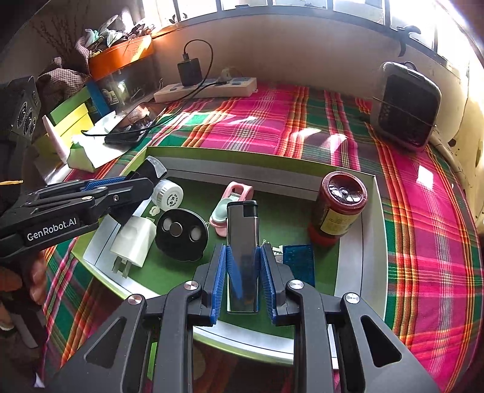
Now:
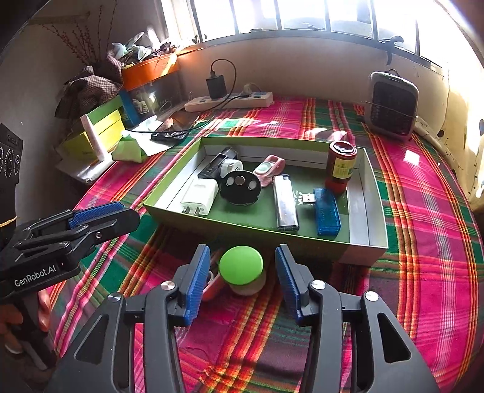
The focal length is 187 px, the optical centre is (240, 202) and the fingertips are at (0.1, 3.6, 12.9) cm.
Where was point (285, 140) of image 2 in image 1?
[259, 154]
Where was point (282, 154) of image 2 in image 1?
[254, 174]
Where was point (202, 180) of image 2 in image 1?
[135, 220]
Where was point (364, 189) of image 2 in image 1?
[366, 242]
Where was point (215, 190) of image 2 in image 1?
[151, 235]
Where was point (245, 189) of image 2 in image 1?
[186, 239]
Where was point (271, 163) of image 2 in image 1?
[234, 196]
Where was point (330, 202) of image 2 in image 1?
[307, 269]
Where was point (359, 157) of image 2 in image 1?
[366, 198]
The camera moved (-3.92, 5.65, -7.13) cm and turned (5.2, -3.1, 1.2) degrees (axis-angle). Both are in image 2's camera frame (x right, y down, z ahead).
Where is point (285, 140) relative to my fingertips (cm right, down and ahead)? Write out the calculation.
Same point in image 1: (259, 154)
Lens distortion: too large to triangulate
Depth by eye ≈ 23.4 cm
Right of the camera ≈ 6.0 cm
Down from the camera ≈ -8.4 cm
Offset = (right, down, depth) - fingertips = (6.0, -8.4, 23.4) - (0.1, 3.6, 12.9) = (5.9, -12.0, 10.5) cm
Would the fingertips close on that exact spot? no
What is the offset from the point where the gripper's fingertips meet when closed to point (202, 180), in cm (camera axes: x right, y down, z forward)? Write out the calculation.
Same point in image 1: (135, 220)
Lens distortion: noticeable, but triangulation still works here
With the camera's turn undone = (135, 220) rotated by (-5.2, 3.1, -1.2) degrees = (147, 239)
Shift in y = 239 - 180 = 59 px
Pixels from centre = 239 - 202 = 37 px
Depth = (focal length · move down - pixels from centre · move ahead) / shift = (187 · 5.65 - 37 · (-7.13)) / 59 = (1056.55 - (-263.81)) / 59 = 1320.36 / 59 = 22.4 cm
Right of the camera ≈ -4.7 cm
Down from the camera ≈ -2.7 cm
Offset = (right, down, depth) - fingertips = (-4.7, -2.7, 22.4) - (0.1, 3.6, 12.9) = (-4.8, -6.3, 9.5) cm
Would the fingertips close on that exact spot? no
